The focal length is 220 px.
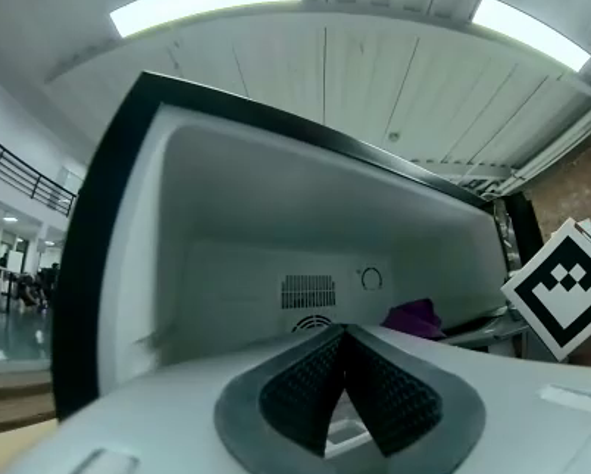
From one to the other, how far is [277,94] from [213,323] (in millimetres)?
2088

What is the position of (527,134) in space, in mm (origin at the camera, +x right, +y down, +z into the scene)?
(2917, -1307, 1705)

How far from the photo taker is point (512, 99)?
134.1cm

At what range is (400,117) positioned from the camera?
1929 mm

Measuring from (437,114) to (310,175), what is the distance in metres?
2.518

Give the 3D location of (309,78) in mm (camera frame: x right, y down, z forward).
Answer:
(69, -1340, 1630)

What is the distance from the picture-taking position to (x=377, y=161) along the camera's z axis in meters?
0.150

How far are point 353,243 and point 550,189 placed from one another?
3.721m

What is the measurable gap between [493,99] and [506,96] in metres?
0.154

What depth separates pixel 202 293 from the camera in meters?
0.278

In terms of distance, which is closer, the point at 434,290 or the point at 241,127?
the point at 241,127

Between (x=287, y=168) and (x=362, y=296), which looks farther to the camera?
(x=362, y=296)

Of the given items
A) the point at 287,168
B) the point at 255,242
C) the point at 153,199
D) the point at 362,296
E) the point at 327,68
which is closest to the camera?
the point at 153,199

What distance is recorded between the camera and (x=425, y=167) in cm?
265.9

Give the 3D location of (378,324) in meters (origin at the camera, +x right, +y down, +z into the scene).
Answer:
(0.139, 0.155, 0.355)

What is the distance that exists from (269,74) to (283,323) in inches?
78.05

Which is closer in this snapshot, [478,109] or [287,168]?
[287,168]

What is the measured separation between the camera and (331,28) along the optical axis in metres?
1.143

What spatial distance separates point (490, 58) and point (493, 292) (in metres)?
2.198

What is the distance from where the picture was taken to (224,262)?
296 millimetres

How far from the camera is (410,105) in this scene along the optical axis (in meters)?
1.756

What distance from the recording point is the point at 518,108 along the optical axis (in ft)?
4.625

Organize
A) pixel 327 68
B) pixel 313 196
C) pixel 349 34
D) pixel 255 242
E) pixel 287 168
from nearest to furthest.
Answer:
pixel 287 168 < pixel 313 196 < pixel 255 242 < pixel 349 34 < pixel 327 68
